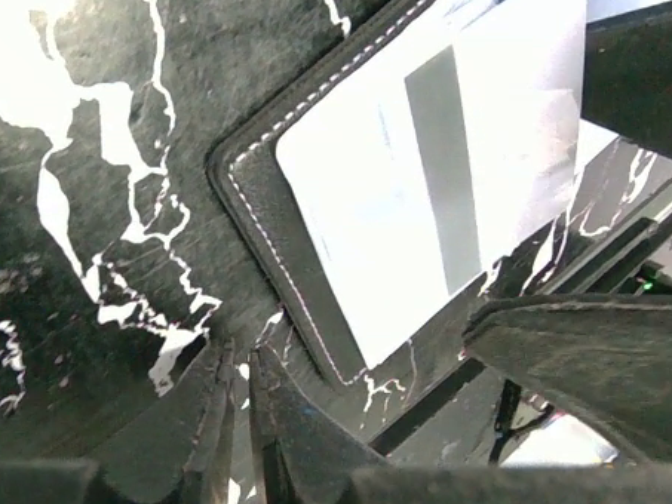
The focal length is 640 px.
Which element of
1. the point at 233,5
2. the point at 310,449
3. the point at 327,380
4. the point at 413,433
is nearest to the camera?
the point at 310,449

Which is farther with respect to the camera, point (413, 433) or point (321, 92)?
point (413, 433)

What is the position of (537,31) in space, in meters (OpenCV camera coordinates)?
(0.044, -0.049, 0.151)

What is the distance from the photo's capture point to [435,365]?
0.829 feet

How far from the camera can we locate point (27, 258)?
0.098 m

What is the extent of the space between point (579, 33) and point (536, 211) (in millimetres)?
53

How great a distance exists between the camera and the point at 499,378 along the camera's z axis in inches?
12.99

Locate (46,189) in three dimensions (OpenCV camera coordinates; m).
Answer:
(-0.045, -0.010, 0.095)

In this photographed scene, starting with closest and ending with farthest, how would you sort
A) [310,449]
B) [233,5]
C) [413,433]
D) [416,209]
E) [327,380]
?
[310,449] → [233,5] → [416,209] → [327,380] → [413,433]

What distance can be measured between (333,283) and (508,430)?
9.49 inches

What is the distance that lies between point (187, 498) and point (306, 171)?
0.242 feet

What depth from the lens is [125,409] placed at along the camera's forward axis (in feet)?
0.435

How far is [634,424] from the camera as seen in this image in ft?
0.406

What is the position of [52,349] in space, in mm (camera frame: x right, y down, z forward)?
(-51, 18, 110)

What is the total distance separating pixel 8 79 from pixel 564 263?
10.50 inches

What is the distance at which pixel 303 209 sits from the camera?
13.4 cm

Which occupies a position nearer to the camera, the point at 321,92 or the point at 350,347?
the point at 321,92

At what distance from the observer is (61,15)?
0.278ft

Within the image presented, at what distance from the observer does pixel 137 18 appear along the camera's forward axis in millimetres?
93

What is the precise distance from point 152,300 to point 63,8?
5.8cm

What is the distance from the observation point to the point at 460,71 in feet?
0.467

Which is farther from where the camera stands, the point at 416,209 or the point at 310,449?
the point at 416,209

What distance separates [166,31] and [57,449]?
0.085 meters
